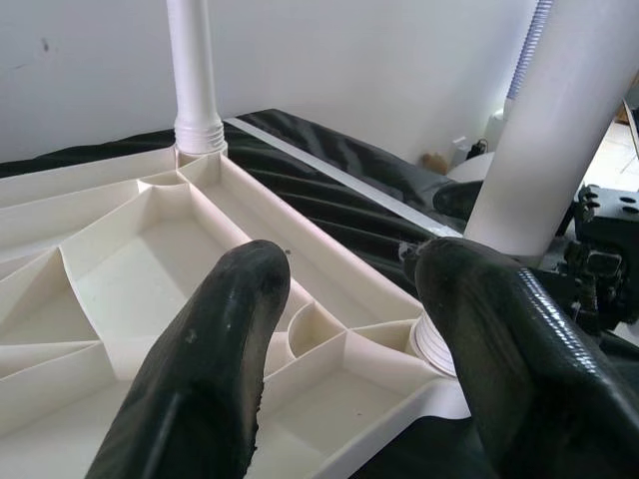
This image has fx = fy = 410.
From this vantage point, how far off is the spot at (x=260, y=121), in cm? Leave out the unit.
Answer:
58.0
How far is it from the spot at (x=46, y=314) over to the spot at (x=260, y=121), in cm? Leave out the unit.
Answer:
41.9
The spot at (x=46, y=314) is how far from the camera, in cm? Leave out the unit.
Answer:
22.4
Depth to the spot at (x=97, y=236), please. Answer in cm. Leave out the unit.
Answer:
27.9
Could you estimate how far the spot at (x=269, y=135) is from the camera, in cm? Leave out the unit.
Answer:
53.5
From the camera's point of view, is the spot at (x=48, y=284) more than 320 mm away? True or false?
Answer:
False
